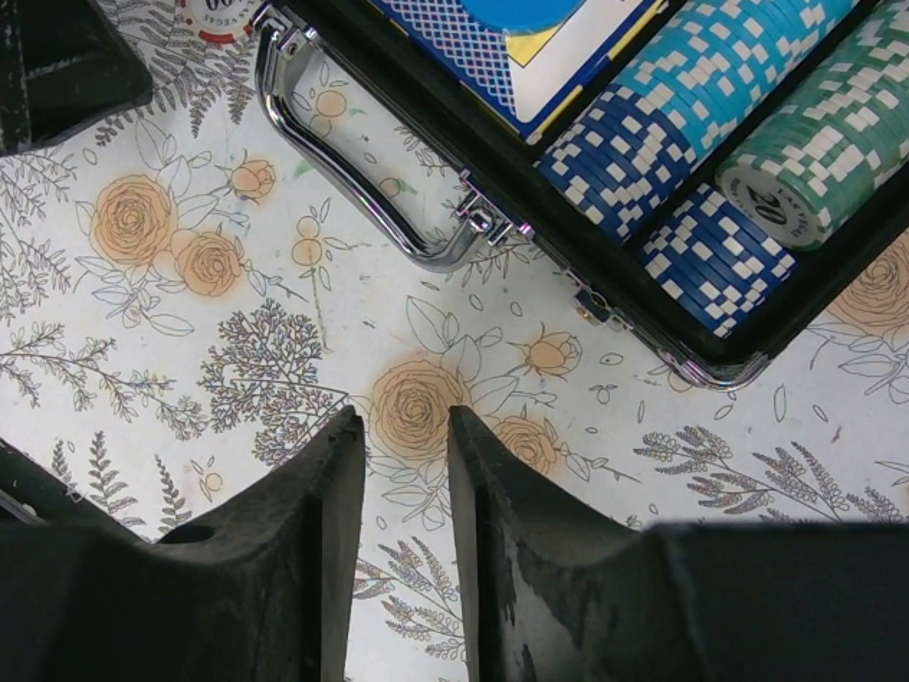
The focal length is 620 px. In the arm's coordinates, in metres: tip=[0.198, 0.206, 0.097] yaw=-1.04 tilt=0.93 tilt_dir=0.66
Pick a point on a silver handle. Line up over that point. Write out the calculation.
Silver handle: at (286, 42)
Going straight down, the gripper lands at: (451, 402)
Error right in the image ~ -0.054 m
Error up in the image ~ 0.131 m
Image right, in the arm's axes = (cos(yaw), sin(yaw)) = (cos(-1.04), sin(-1.04)) = (0.506, -0.862)
Image up, in the arm's axes = (-sin(yaw), cos(yaw)) = (0.862, 0.506)
Move = error right * image right + error up * image up = -0.054 * (0.506, -0.862) + 0.131 * (0.862, 0.506) = (0.086, 0.113) m
New position = tip + move = (0.198, 0.206) + (0.086, 0.113) = (0.284, 0.319) m
Length of the move = sqrt(0.086**2 + 0.113**2) = 0.142 m
Lined up before moving (within 0.02 m)? 0.142 >= 0.02, so no
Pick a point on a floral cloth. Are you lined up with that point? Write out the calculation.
Floral cloth: at (130, 285)
Going straight down, the gripper lands at: (451, 402)
Error right in the image ~ -0.138 m
Error up in the image ~ 0.050 m
Image right, in the arm's axes = (cos(yaw), sin(yaw)) = (cos(-1.04), sin(-1.04)) = (0.506, -0.862)
Image up, in the arm's axes = (-sin(yaw), cos(yaw)) = (0.862, 0.506)
Move = error right * image right + error up * image up = -0.138 * (0.506, -0.862) + 0.050 * (0.862, 0.506) = (-0.027, 0.144) m
New position = tip + move = (0.198, 0.206) + (-0.027, 0.144) = (0.171, 0.350) m
Length of the move = sqrt((-0.027)**2 + 0.144**2) = 0.147 m
Lined up (within 0.02 m)? 0.147 >= 0.02, so no
